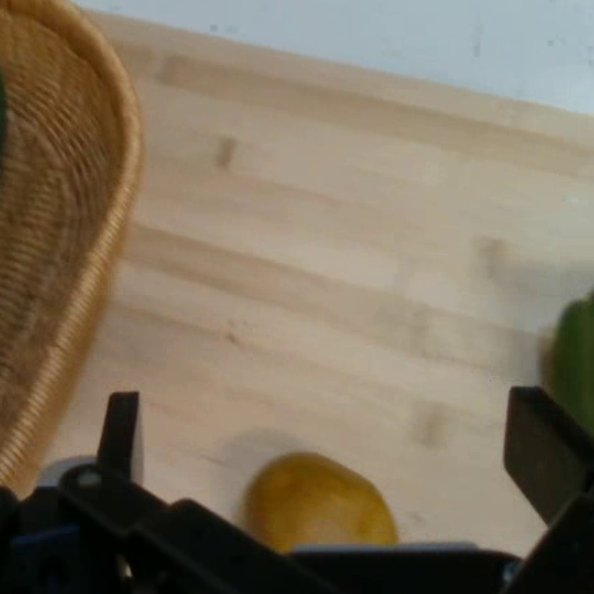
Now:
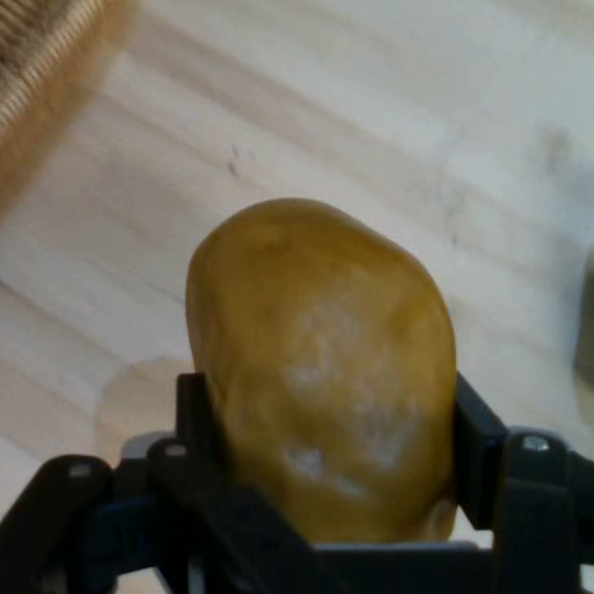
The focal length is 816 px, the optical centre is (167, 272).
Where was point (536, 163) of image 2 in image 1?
[477, 272]
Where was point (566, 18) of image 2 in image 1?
[475, 136]
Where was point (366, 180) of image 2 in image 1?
[342, 322]
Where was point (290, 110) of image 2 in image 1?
[267, 276]
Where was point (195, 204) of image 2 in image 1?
[210, 377]
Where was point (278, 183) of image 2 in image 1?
[272, 342]
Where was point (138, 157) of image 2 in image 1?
[156, 348]
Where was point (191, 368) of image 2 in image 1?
[240, 520]
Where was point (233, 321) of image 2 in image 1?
hidden
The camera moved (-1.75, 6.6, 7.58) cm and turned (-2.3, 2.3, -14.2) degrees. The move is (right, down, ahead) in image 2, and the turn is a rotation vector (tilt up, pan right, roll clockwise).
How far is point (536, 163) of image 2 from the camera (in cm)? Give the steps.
Same point in image 1: (477, 272)
Lens distortion: small
Without the rotation = (477, 272) rotated by (2.3, -2.3, 14.2) degrees = (435, 311)
Shift in y = 311 − 163 = 148 px
Pixels from centre = 311 − 272 = 39 px
Depth = (focal length × move down − pixels from centre × move ahead) ÷ shift = (816 × 6.6 − 39 × 7.58) ÷ 148 = (5385.6 − 295.62) ÷ 148 = 5089.98 ÷ 148 = 34.4 cm
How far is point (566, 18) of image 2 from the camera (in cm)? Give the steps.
Same point in image 1: (475, 136)
Lens distortion: small
Without the rotation = (475, 136) rotated by (2.3, -2.3, 14.2) degrees = (468, 180)
Shift in y = 180 − 18 = 162 px
Pixels from centre = 180 − 272 = -92 px
Depth = (focal length × move down − pixels from centre × move ahead) ÷ shift = (816 × 6.6 − (-92) × 7.58) ÷ 162 = (5385.6 − (-697.36)) ÷ 162 = 6082.96 ÷ 162 = 37.5 cm
